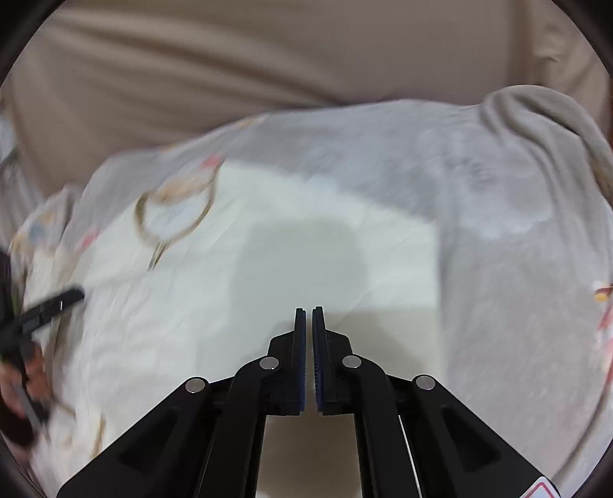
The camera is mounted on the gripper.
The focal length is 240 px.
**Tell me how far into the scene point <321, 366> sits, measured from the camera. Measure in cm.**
approximately 7.8 centimeters

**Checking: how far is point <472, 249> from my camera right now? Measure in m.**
approximately 0.161 meters

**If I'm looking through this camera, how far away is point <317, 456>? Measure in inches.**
approximately 3.8 inches

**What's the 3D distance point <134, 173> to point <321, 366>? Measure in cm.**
approximately 55.8 centimeters

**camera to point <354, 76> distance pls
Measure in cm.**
approximately 28.9 centimeters

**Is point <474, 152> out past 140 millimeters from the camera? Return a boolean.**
true

